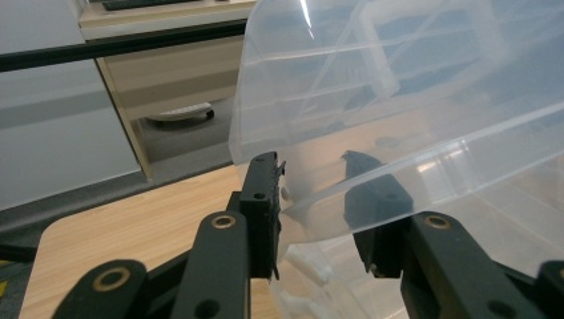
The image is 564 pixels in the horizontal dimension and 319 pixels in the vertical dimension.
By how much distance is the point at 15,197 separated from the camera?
3.989 feet

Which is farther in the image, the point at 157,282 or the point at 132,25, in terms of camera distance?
the point at 132,25

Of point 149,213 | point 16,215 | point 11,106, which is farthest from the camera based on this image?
point 16,215

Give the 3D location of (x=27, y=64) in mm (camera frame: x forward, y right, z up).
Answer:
(783, -698, 258)

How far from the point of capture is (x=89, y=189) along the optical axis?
134.6 cm

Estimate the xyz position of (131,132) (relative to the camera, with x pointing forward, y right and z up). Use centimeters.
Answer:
(130.5, -68.8, 12.1)

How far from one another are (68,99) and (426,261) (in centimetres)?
140.0

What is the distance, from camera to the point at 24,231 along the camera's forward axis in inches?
47.40

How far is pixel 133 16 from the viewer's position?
114.0 centimetres

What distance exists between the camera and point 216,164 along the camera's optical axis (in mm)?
1528

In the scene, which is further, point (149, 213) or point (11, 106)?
point (11, 106)

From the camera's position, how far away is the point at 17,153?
1141 millimetres

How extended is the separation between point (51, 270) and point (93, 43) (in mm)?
746

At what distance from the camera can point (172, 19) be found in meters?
1.167

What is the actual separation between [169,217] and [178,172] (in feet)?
3.775

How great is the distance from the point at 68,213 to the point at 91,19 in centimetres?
82.8

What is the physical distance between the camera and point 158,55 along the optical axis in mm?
1222

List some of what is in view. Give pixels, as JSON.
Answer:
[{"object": "clear lid", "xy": [401, 100]}]
